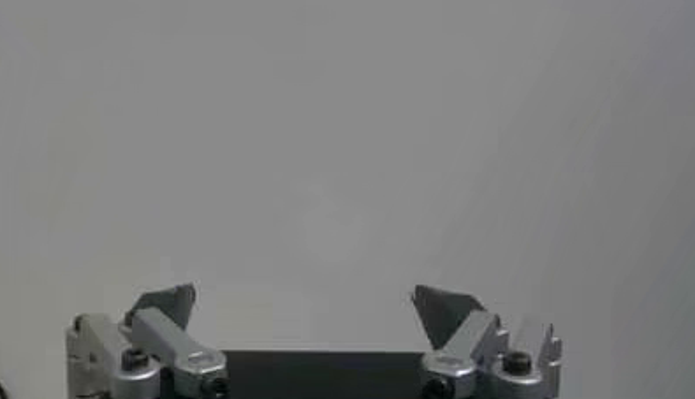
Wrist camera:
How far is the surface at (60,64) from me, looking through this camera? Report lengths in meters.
0.536 meters
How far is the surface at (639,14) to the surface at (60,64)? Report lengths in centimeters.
52.1 centimeters
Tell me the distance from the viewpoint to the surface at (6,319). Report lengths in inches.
22.4 inches
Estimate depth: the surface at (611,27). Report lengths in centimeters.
48.3 centimeters
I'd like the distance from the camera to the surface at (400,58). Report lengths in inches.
19.8 inches
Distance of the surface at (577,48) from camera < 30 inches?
Yep
